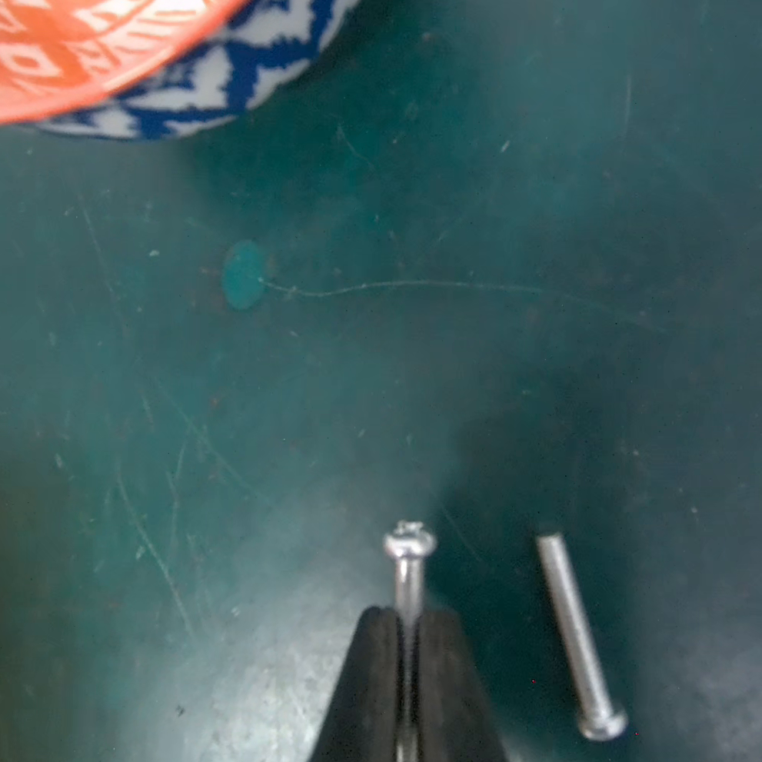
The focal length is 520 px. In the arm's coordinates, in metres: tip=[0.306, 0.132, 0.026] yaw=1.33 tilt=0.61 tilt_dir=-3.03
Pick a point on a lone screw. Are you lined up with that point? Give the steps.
Lone screw: at (409, 556)
Spot straight below the gripper: (394, 644)
Error right in the picture ≈ 0.004 m
Error up in the picture ≈ 0.016 m
Picture right, in the arm's axes = (cos(yaw), sin(yaw)) = (cos(1.33), sin(1.33)) = (0.238, 0.971)
Picture up, in the arm's axes = (-sin(yaw), cos(yaw)) = (-0.971, 0.238)
Move = error right × picture right + error up × picture up = 0.004 × (0.238, 0.971) + 0.016 × (-0.971, 0.238) = (-0.015, 0.008) m
Target = tip + move = (0.306, 0.132) + (-0.015, 0.008) = (0.291, 0.140) m
Length of the move = √((-0.015)² + 0.008²) = 0.017 m
Lined up (within 0.02 m)? 0.017 < 0.02, so yes
